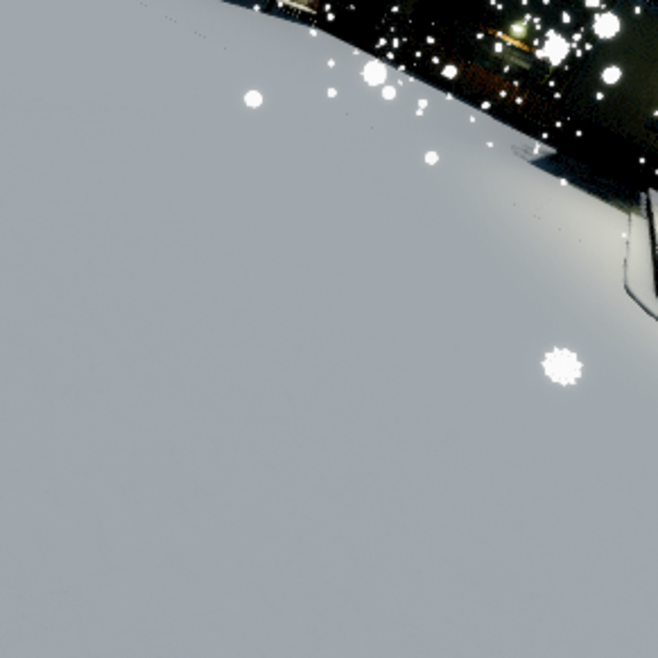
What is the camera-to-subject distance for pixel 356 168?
8.22 m

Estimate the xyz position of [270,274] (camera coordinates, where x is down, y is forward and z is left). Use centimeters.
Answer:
(-38, 467, 36)

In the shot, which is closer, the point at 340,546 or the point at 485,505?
the point at 340,546

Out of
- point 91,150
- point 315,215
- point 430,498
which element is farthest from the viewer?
point 315,215

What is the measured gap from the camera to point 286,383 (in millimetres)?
3645

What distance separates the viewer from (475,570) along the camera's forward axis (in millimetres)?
3057

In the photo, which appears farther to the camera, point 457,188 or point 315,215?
point 457,188

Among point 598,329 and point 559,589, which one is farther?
point 598,329

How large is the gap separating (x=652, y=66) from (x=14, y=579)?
15893 mm

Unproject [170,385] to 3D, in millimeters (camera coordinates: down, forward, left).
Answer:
(210, 3235, 666)

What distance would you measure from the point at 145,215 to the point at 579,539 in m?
3.09

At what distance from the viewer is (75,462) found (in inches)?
104

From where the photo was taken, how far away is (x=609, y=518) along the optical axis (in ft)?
12.7

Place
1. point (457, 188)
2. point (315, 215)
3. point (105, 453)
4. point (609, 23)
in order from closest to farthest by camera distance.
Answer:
point (105, 453) → point (609, 23) → point (315, 215) → point (457, 188)

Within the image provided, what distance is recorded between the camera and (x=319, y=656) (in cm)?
241

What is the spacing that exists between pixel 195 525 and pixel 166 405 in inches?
24.3

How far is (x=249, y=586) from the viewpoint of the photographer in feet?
8.30

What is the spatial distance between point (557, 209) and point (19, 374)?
1059 centimetres

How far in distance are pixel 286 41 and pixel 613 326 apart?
12.2 metres

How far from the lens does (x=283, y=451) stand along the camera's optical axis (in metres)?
3.18

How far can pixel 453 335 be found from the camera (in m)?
5.07

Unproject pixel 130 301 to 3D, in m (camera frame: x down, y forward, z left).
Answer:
(-0.17, 3.68, 0.97)

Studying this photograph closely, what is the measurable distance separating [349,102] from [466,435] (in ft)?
31.5
